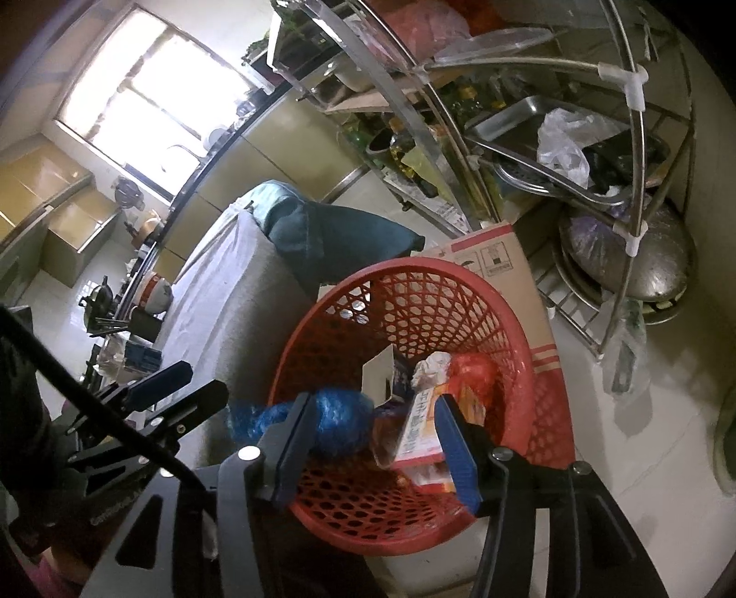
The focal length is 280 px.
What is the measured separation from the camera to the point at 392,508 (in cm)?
21.6

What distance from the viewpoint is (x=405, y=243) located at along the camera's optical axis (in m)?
0.480

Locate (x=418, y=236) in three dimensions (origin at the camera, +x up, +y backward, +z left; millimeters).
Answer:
(162, -500, -85)

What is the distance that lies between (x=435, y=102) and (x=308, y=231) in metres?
0.289

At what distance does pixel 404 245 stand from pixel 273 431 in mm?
434

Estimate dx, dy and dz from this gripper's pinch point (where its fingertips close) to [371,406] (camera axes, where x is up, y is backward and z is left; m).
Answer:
(-0.041, -0.128, 0.002)

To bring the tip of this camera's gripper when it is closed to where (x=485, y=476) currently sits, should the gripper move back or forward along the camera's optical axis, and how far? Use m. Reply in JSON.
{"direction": "back", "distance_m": 0.061}

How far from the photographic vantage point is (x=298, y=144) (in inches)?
52.29

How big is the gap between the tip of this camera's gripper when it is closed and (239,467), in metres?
0.074

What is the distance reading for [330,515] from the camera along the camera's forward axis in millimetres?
187

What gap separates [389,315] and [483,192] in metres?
0.372

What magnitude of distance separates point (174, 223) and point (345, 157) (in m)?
1.140

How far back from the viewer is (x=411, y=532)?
0.144m

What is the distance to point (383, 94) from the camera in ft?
1.127

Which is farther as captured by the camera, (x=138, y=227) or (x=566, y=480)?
(x=138, y=227)

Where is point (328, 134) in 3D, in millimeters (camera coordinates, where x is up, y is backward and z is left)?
(1088, -1338, 255)

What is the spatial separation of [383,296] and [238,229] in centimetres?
32.8

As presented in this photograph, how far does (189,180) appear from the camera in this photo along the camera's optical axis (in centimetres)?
137.6

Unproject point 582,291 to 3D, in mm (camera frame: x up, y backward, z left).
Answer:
(66, -456, -427)

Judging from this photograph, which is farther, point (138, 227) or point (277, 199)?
point (138, 227)

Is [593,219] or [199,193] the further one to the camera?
[199,193]

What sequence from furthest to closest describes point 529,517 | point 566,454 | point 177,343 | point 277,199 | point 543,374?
point 177,343
point 277,199
point 543,374
point 566,454
point 529,517

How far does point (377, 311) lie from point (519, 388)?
17.6 cm

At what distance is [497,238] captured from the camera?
350 millimetres

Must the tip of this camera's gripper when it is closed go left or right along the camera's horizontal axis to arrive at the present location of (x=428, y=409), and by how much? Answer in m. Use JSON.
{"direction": "right", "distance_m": 0.043}

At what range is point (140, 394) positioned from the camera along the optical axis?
0.137m

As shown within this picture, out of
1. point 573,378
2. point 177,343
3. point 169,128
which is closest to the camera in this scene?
point 177,343
